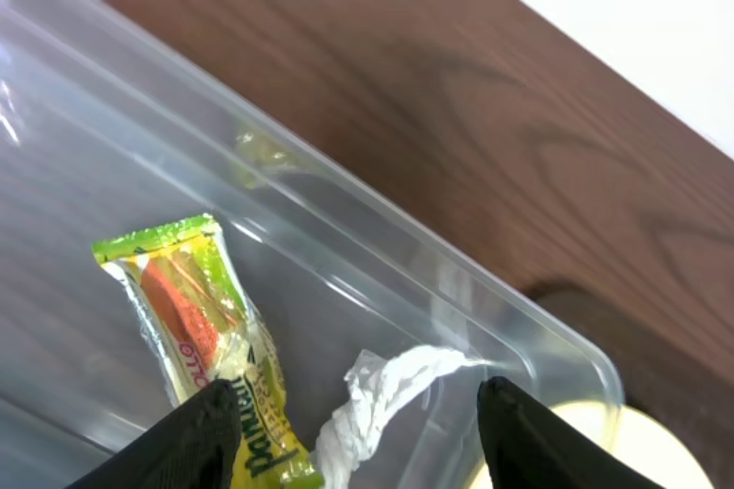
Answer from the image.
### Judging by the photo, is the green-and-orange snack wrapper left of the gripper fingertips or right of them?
Left

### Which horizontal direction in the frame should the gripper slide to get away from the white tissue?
Left

